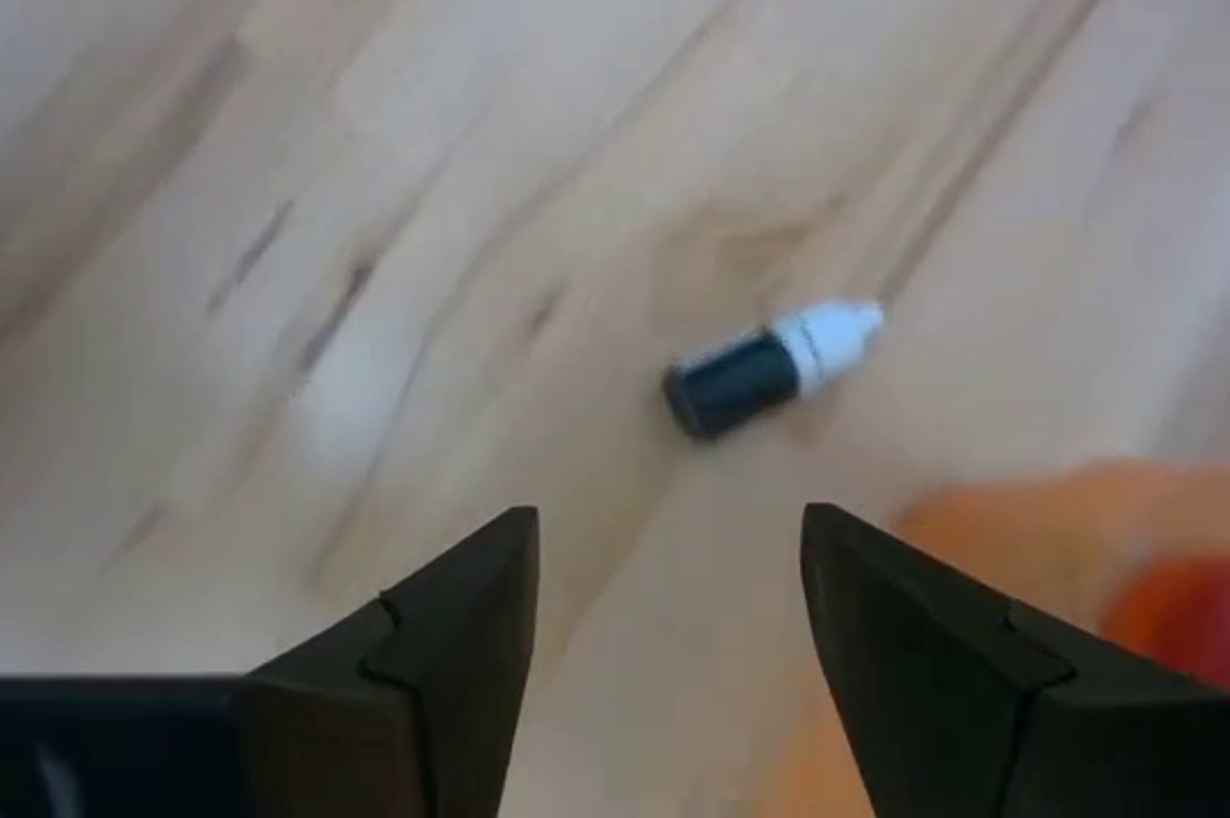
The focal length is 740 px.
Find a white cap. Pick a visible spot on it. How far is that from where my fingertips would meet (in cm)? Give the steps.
Where the fingertips would meet: at (677, 544), depth ≈ 11.0 cm
White cap: at (824, 334), depth ≈ 15.3 cm
Ahead = object depth − fingertip depth = 15.3 − 11.0 = 4.3 cm
Right of the fingertips ≈ 3.4 cm
Down from the fingertips ≈ -3.6 cm
Straight-line distance = √(ahead² + right² + down²) = √(4.3² + 3.4² + (-3.6)²) = 6.6 cm
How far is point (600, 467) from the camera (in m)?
0.162
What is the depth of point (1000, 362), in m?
0.174
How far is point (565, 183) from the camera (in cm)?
16.1
